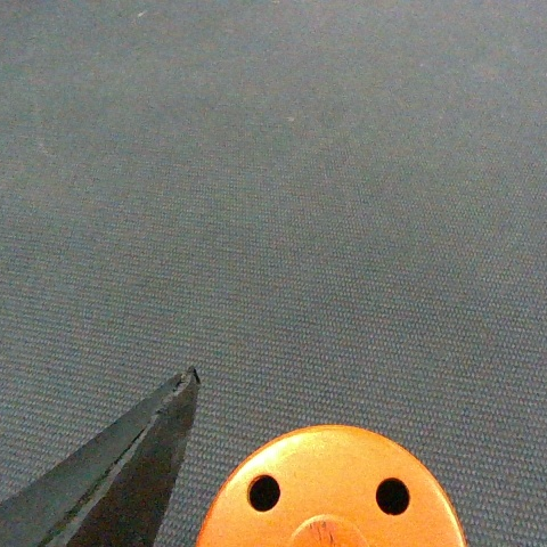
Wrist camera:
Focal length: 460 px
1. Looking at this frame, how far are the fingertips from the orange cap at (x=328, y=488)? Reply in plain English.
roughly 2.7 cm
